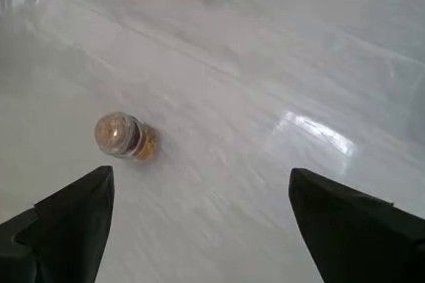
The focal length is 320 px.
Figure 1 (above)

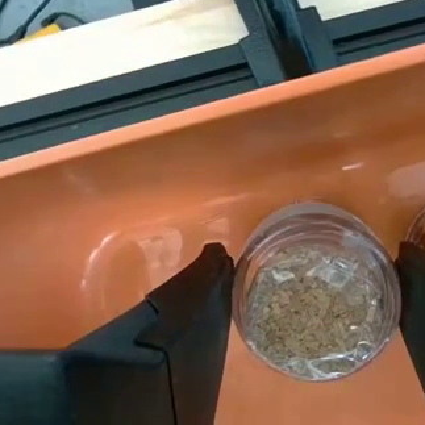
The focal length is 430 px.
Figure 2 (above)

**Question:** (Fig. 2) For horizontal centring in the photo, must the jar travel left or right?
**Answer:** left

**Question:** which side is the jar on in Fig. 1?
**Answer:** left

